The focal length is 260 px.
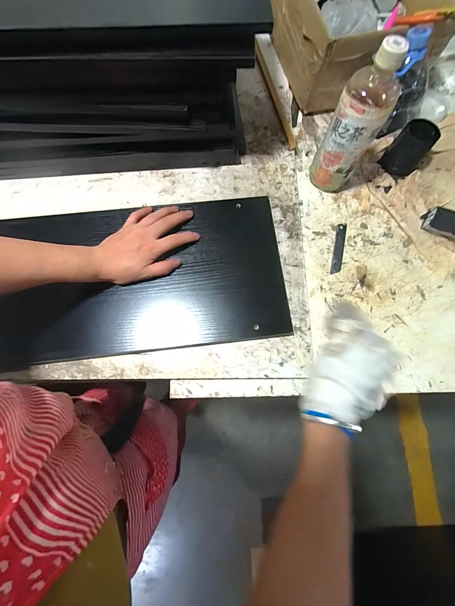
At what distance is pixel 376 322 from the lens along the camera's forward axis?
412 mm

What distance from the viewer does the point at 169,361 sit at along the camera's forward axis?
37.7 cm

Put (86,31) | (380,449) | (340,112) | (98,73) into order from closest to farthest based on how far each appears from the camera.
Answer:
1. (86,31)
2. (98,73)
3. (340,112)
4. (380,449)

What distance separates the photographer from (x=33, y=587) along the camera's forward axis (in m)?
0.13

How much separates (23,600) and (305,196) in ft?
1.77

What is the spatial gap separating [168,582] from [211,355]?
1181mm

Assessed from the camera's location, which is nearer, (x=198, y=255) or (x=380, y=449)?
(x=198, y=255)

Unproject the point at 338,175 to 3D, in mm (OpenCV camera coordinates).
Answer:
(185, -213, 432)

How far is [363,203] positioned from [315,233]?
111 millimetres

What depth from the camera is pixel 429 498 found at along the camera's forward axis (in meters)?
1.15

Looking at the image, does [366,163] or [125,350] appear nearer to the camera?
[125,350]

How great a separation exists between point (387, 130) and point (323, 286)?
32.3 cm

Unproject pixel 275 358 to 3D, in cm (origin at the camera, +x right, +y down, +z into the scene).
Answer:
(7.1, 8.1, 38.1)

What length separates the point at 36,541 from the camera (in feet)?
0.48

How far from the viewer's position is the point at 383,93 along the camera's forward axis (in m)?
0.32

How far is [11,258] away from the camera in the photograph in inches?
11.05

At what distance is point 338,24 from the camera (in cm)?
39.9

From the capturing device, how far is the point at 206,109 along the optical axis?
1.188 ft

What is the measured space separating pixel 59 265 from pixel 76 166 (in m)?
0.23

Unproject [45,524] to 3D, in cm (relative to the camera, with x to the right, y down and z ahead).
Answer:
(-10.9, 13.3, 15.5)

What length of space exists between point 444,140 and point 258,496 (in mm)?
1274

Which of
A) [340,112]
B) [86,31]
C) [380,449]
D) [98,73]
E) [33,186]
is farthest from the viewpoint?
[380,449]

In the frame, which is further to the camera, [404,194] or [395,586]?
[395,586]
